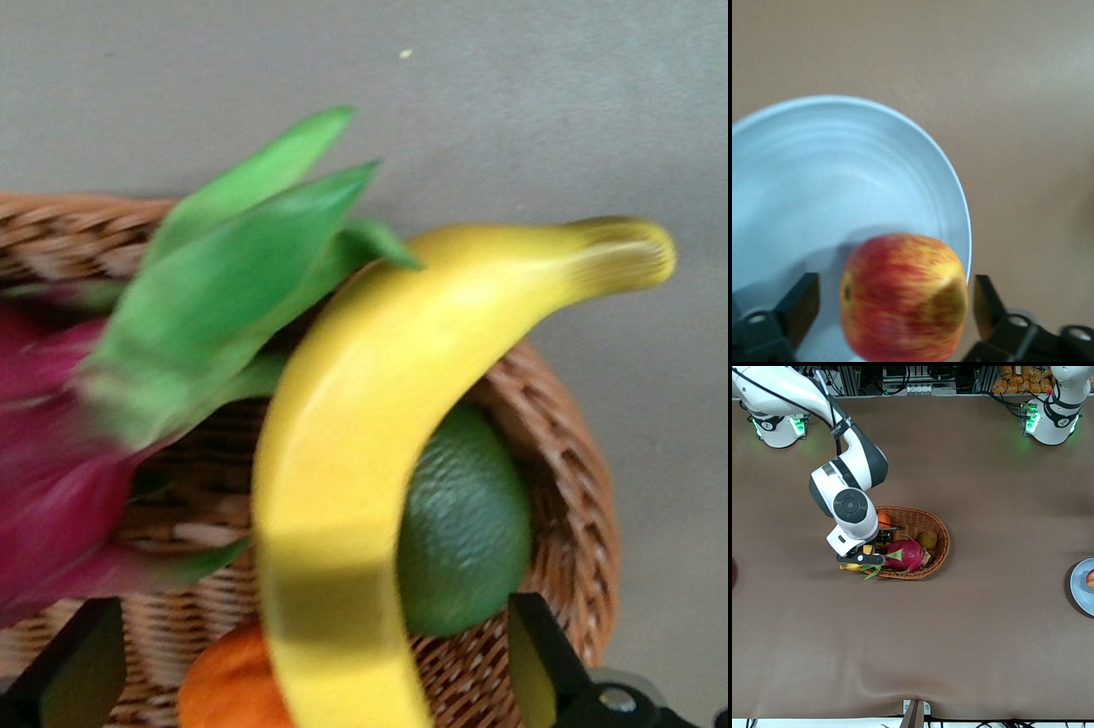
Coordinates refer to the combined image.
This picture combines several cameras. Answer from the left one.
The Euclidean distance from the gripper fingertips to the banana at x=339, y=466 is 0.042 metres.
